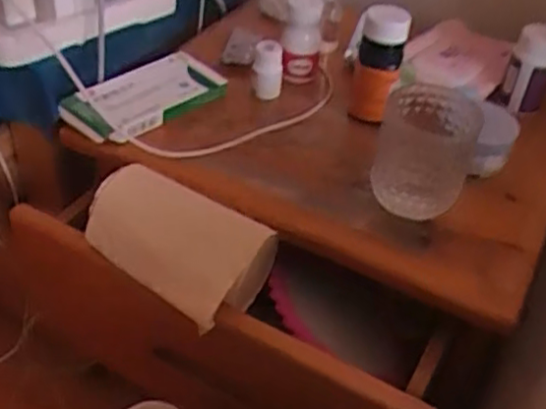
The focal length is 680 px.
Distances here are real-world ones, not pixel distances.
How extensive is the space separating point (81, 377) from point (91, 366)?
0.077 feet

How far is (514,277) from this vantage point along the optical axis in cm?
50.7

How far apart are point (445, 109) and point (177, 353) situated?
0.29m

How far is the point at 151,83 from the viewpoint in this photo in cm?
62.0

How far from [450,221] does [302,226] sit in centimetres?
11.9

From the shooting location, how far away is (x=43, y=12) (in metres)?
0.61

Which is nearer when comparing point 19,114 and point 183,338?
point 183,338

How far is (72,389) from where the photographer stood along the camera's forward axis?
33.47 inches

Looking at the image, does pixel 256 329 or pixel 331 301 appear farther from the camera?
pixel 331 301

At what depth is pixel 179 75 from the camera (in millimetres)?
604

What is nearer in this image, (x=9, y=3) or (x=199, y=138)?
(x=9, y=3)

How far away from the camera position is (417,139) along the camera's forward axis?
1.651 ft

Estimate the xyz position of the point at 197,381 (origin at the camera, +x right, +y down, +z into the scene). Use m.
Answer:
(-0.063, 0.148, 0.564)

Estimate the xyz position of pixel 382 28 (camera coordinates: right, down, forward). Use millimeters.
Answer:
(93, -150, 571)

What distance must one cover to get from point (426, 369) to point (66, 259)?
30.2cm

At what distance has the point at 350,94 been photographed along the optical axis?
0.63 meters

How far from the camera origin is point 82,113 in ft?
1.97

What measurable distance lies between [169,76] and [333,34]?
0.18m

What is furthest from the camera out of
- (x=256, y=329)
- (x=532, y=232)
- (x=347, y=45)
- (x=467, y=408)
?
(x=347, y=45)

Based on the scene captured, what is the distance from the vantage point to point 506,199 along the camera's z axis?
22.52 inches

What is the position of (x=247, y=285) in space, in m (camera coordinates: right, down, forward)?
(-0.019, 0.061, 0.507)

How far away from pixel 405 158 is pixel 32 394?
0.60 m

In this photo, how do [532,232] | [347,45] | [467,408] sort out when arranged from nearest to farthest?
[532,232] → [467,408] → [347,45]
